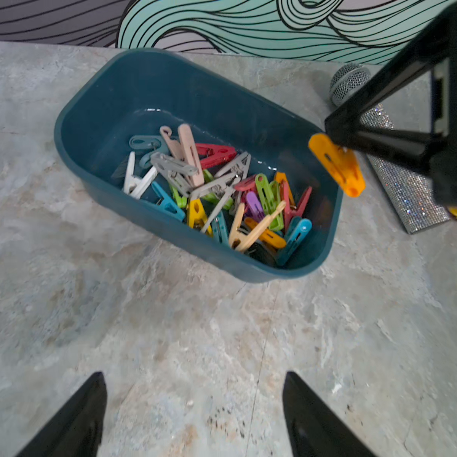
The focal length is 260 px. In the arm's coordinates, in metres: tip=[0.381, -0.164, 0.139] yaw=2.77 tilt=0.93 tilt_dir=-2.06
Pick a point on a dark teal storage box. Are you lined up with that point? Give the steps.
Dark teal storage box: pixel (150, 89)
Going straight down, the gripper lands at: (169, 369)
Gap right in the image ≈ -0.035 m
Gap up in the image ≈ 0.260 m
Image right, in the arm's axes = (cos(yaw), sin(yaw)) = (cos(2.77), sin(2.77)) = (-0.932, 0.363)
Image up, in the arm's axes = (-sin(yaw), cos(yaw)) = (-0.363, -0.932)
Move = gap right * image right + gap up * image up = -0.035 * (-0.932, 0.363) + 0.260 * (-0.363, -0.932) = (-0.062, -0.255) m
Target = tip + move = (0.381, -0.164) + (-0.062, -0.255) = (0.319, -0.419) m
Distance to move = sqrt((-0.062)^2 + (-0.255)^2) = 0.262 m
Lined up (within 0.02 m)? 0.262 >= 0.02, so no
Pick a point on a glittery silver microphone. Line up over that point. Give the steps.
Glittery silver microphone: pixel (409, 187)
Going straight down, the gripper lands at: (169, 369)
Gap right in the image ≈ 0.268 m
Gap up in the image ≈ 0.176 m
Image right, in the arm's axes = (cos(yaw), sin(yaw)) = (cos(2.77), sin(2.77)) = (-0.932, 0.363)
Image up, in the arm's axes = (-sin(yaw), cos(yaw)) = (-0.363, -0.932)
Move = gap right * image right + gap up * image up = 0.268 * (-0.932, 0.363) + 0.176 * (-0.363, -0.932) = (-0.314, -0.067) m
Target = tip + move = (0.381, -0.164) + (-0.314, -0.067) = (0.067, -0.231) m
Distance to move = sqrt((-0.314)^2 + (-0.067)^2) = 0.321 m
Lined up to begin with (within 0.02 m)? 0.321 >= 0.02, so no
